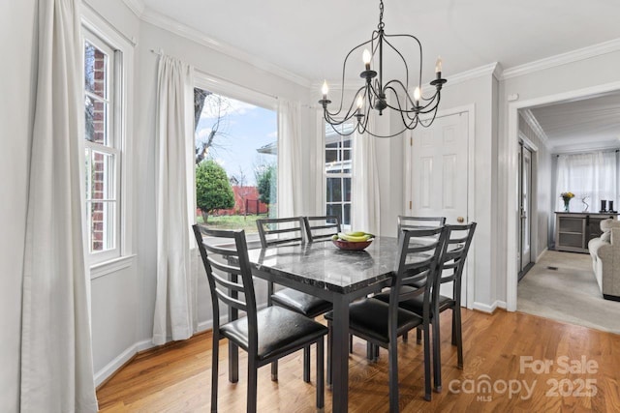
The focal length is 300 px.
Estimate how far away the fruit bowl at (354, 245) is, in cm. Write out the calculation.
Endpoints: (331, 241), (372, 242)
True size ≈ 28.0 cm
Size in the image = √((372 - 331)² + (242 - 241)²) = 41 px
Depth = focal length · true size / size in the image = 300 · 28.0 / 41 = 204.9 cm
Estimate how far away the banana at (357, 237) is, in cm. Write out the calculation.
Endpoints: (337, 237), (373, 237)
True size ≈ 25.1 cm
Size in the image = 373 - 337 = 36 px
Depth = focal length · true size / size in the image = 300 · 25.1 / 36 = 209.2 cm
